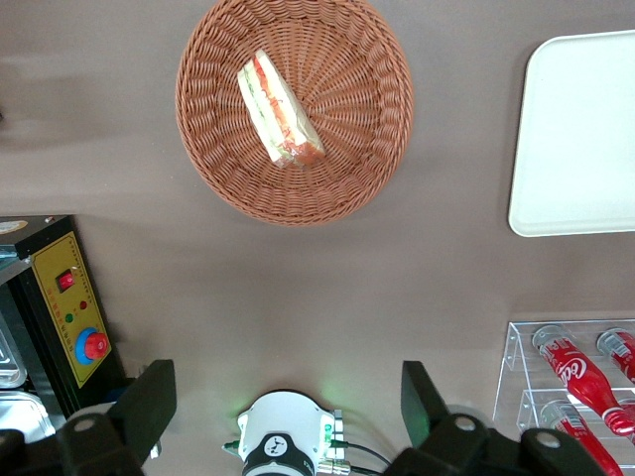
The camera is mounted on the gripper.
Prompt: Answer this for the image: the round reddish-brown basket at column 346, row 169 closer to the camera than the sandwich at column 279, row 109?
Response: No

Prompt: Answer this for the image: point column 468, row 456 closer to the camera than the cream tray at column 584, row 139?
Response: Yes

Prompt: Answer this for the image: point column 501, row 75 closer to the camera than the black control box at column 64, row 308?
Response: Yes

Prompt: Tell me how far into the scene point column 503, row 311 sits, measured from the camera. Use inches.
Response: I'd estimate 25.0 in.

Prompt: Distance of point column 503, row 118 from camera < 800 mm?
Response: Yes

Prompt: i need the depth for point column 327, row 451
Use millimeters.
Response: I'd estimate 757 mm.

